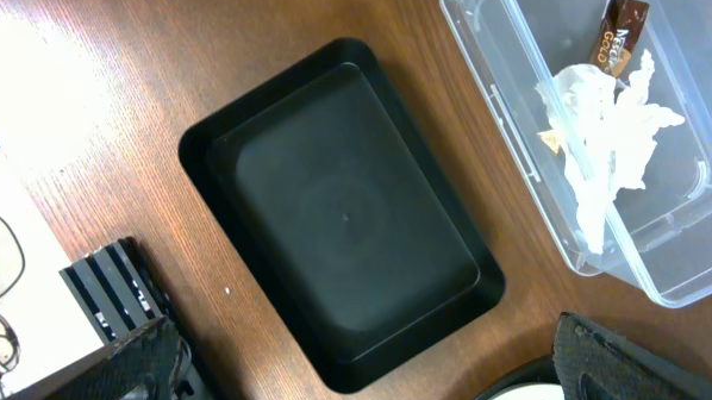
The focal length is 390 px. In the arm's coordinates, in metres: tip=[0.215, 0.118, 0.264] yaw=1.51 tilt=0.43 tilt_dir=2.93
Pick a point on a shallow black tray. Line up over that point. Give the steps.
Shallow black tray: at (344, 211)
Spot straight below the gripper: (349, 225)
Error right in the image ≈ -0.005 m
Error up in the image ≈ 0.014 m
Image right, in the arm's axes = (cos(yaw), sin(yaw)) = (cos(1.51), sin(1.51)) = (0.061, 0.998)
Image up, in the arm's axes = (-sin(yaw), cos(yaw)) = (-0.998, 0.061)
Move = error right × image right + error up × image up = -0.005 × (0.061, 0.998) + 0.014 × (-0.998, 0.061) = (-0.014, -0.004) m
New position = tip + move = (0.215, 0.118) + (-0.014, -0.004) = (0.201, 0.114) m
Length of the move = √((-0.014)² + (-0.004)²) = 0.015 m
Lined up to begin with (within 0.02 m)? 0.015 < 0.02, so yes
